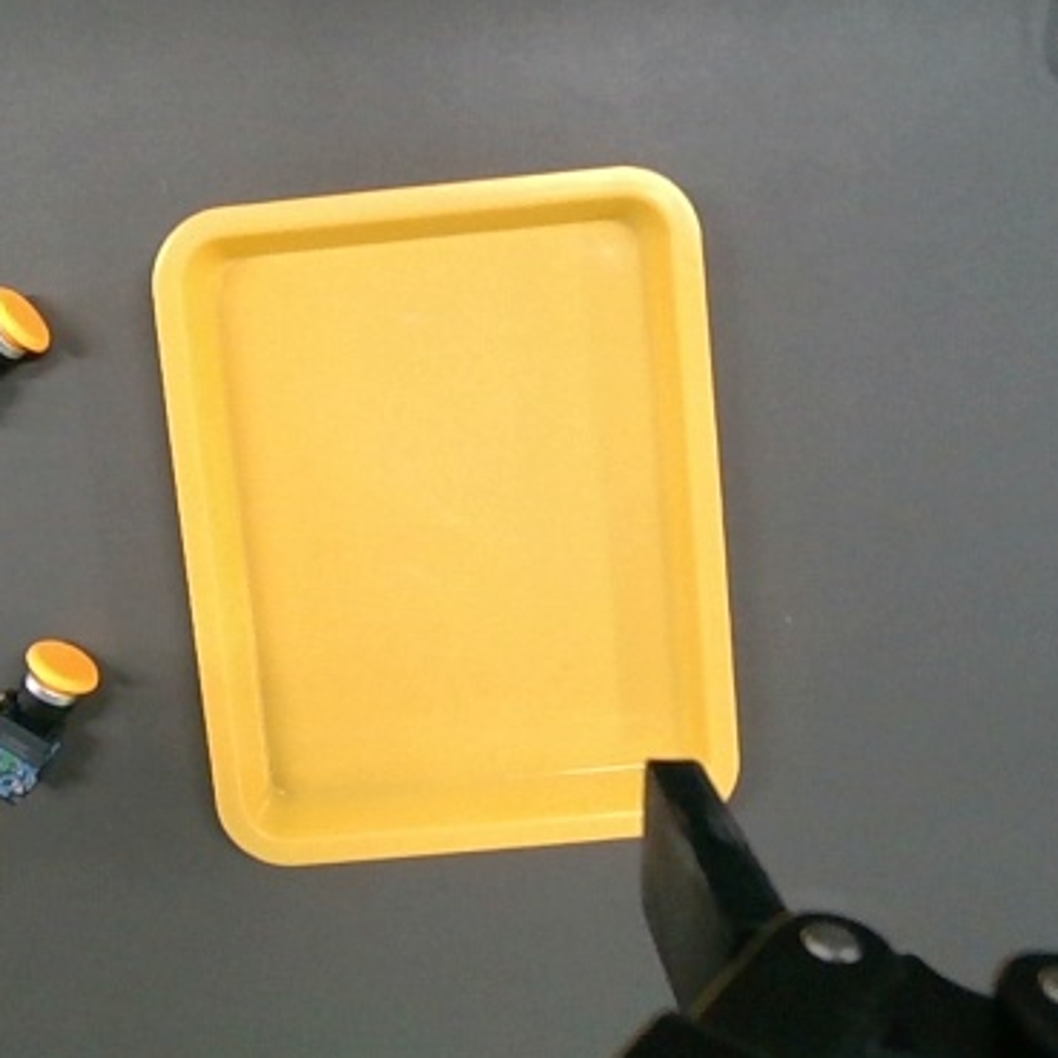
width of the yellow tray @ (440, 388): 265 mm
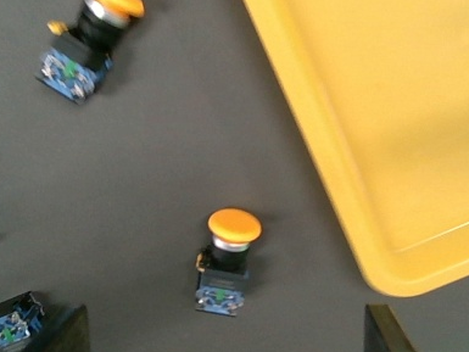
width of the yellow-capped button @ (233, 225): 40 mm
